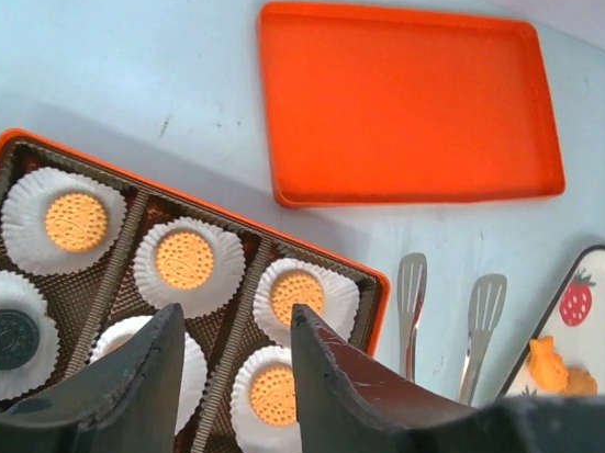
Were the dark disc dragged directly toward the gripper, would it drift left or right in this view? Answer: right
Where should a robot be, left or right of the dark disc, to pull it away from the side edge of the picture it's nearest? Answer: right
